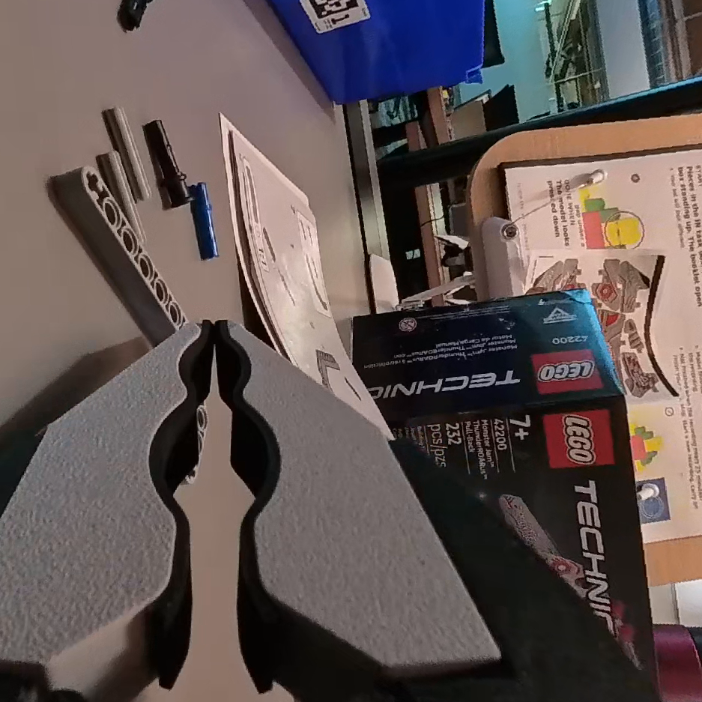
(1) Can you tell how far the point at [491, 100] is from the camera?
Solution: The depth is 4.073 meters.
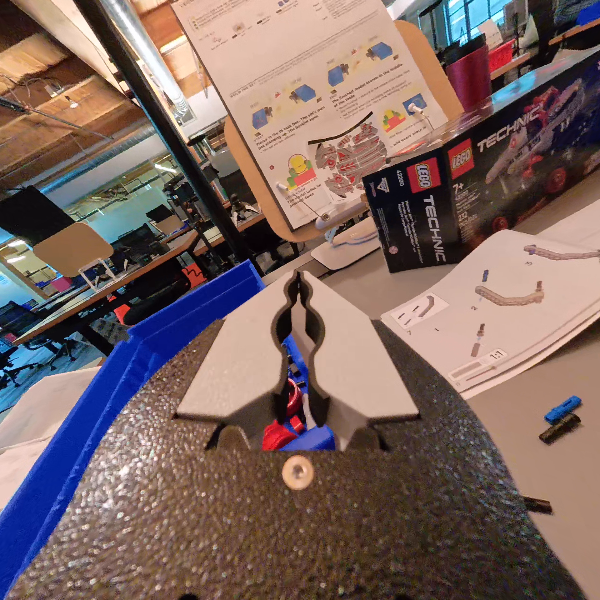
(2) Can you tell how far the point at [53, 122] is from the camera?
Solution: The depth is 4.443 meters.
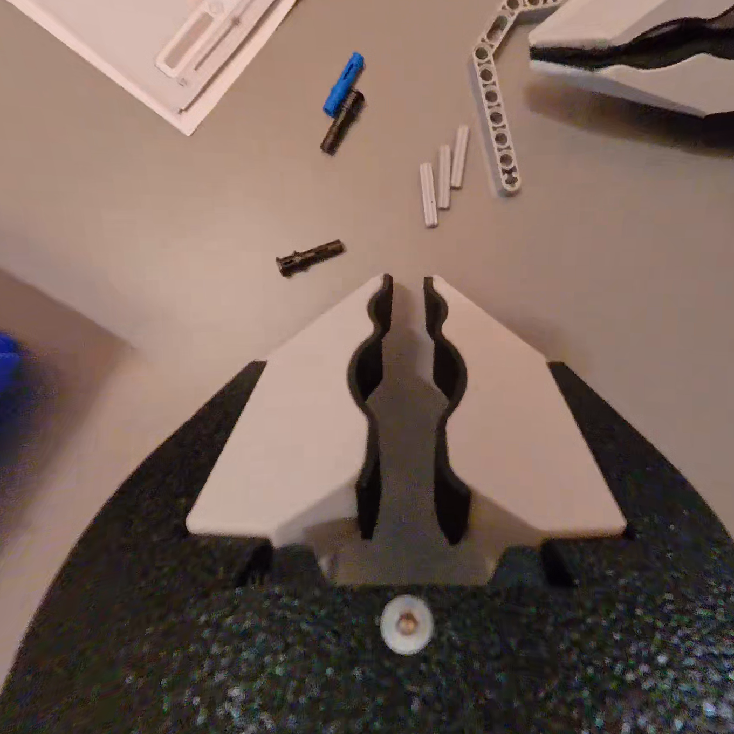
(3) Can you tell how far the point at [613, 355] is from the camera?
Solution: The depth is 0.163 meters.
